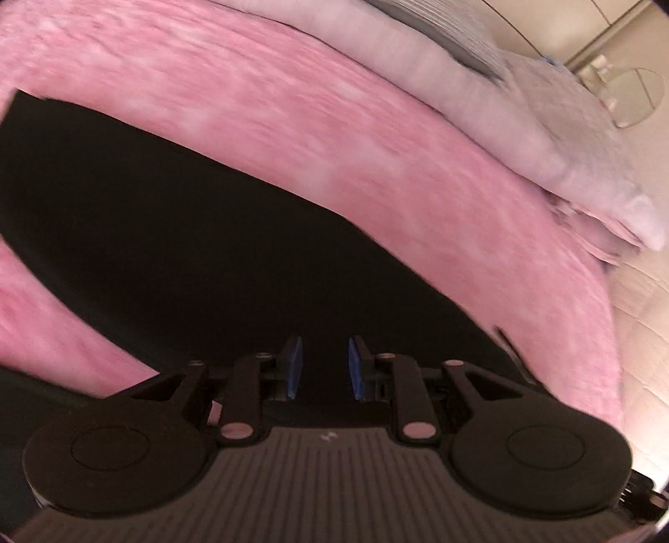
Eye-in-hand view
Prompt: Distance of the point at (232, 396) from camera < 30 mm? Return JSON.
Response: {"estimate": false}

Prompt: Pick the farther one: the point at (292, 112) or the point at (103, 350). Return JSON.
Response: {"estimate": "point at (292, 112)"}

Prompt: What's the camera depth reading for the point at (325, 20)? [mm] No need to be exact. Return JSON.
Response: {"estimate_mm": 406}

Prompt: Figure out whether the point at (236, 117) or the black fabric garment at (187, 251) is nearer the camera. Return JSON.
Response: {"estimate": "black fabric garment at (187, 251)"}

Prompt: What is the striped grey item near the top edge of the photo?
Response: A pillow or cushion

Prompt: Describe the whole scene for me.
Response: A dark gripper looks over a bed with a mottled pink cover, with a large piece of black fabric spread out on it. Bedding and pillows lie along the far side, and a pale quilted surface is visible at the right.

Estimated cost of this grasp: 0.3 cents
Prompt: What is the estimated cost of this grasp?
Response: The estimated cost of this grasp is 0.3 cents.

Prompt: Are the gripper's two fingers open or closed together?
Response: The two fingers are open, with a gap between them.

